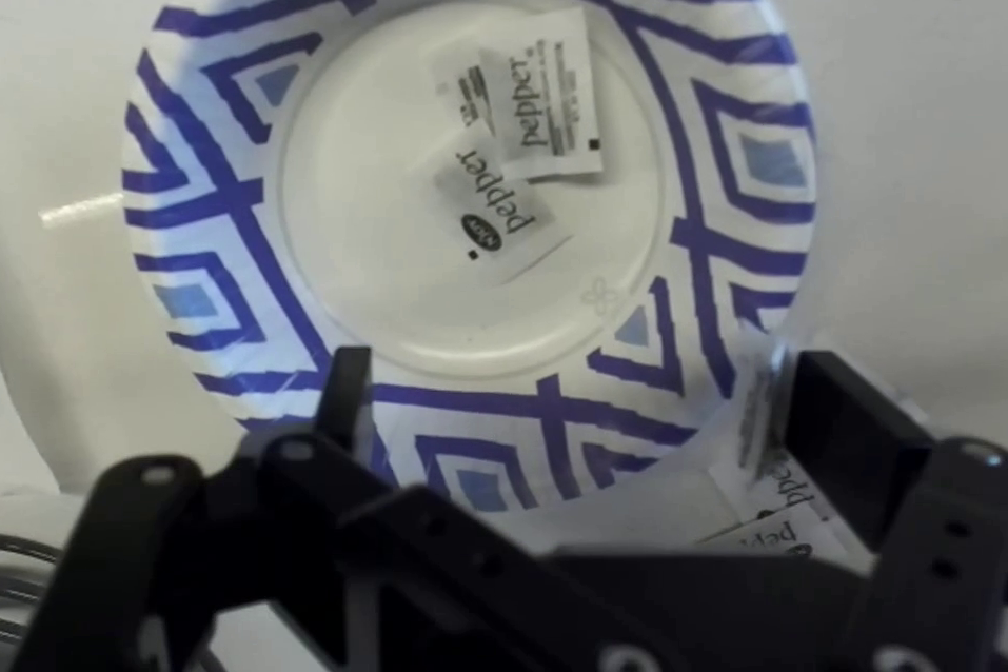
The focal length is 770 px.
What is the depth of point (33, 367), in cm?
23.9
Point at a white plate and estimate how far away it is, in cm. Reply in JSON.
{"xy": [555, 375], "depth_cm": 20.4}
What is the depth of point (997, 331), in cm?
19.7
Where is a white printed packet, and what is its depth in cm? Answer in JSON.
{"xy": [532, 48], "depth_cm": 17.7}
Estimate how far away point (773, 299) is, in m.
0.163
